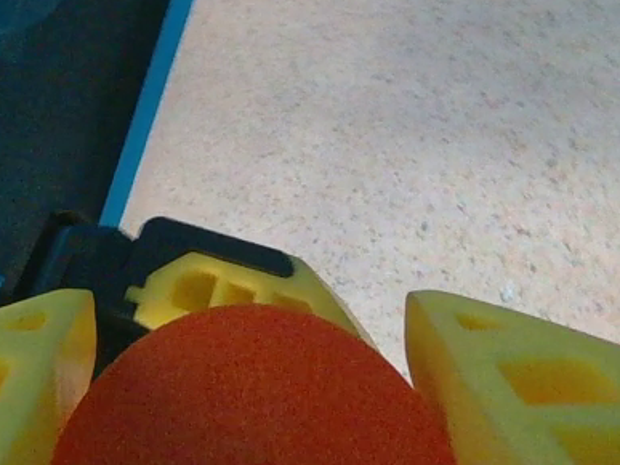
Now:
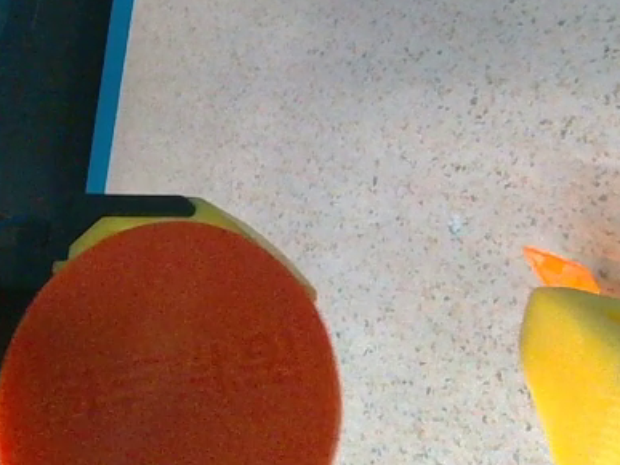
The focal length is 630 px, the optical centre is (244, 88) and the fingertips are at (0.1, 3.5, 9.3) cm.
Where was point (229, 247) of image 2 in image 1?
[355, 355]
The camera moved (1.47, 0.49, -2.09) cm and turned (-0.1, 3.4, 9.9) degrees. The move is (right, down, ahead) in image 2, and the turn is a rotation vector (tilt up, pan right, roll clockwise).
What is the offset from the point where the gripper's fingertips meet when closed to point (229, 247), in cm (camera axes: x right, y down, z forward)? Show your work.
In image 1: (355, 355)
Lens distortion: small
Without the rotation = (355, 355) rotated by (0.1, -3.4, -9.9) degrees = (360, 331)
Shift in x = 360 - 229 = 131 px
Pixels from centre = 360 - 244 = 116 px
Depth = (focal length · move right - pixels from centre · move ahead) / shift = (630 · 1.47 - 116 · (-2.09)) / 131 = (926.1 - (-242.44)) / 131 = 1168.54 / 131 = 8.9 cm
Right of the camera = (x - centre x) · depth / focal length = (229 - 244) · 8.9 / 630 = -0.2 cm
Down from the camera = (y - centre y) · depth / focal length = (247 - 88) · 8.9 / 630 = 2.2 cm
From the fingertips = (right, down, depth) - fingertips = (-0.2, 2.2, 8.9) - (0.1, 3.5, 9.3) = (-0.3, -1.3, -0.4) cm
Would the fingertips close on that exact spot? maybe
